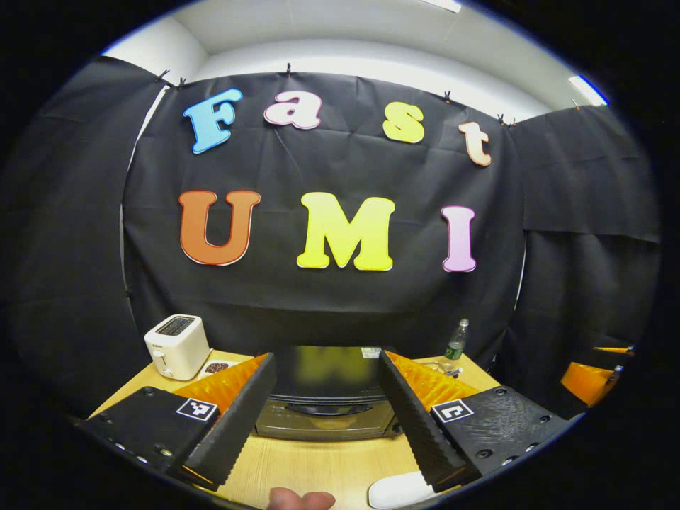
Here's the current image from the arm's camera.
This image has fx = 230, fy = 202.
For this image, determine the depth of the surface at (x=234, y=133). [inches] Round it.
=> 25 in.
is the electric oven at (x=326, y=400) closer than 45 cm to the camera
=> Yes.
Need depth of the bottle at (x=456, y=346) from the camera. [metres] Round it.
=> 0.56 m.
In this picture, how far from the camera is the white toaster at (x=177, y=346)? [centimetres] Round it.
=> 40 cm.
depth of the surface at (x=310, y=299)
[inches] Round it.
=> 28 in.
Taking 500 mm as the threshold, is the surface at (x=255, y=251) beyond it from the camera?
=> Yes.
